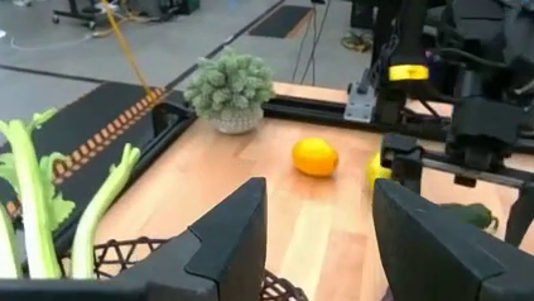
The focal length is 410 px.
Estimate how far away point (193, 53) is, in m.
3.69
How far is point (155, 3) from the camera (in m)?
4.69
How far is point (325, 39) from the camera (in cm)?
418.0
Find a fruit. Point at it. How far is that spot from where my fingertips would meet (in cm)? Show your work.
Where the fingertips would meet: pixel (320, 203), depth: about 11.0 cm
Fruit: pixel (313, 152), depth: about 63.2 cm
Forward = object depth - fingertip depth = 63.2 - 11.0 = 52.2 cm
Right of the fingertips: about 3.8 cm
Down from the fingertips: about 1.3 cm
Distance = sqrt(forward^2 + right^2 + down^2) = sqrt(52.2^2 + 3.8^2 + 1.3^2) = 52.4 cm
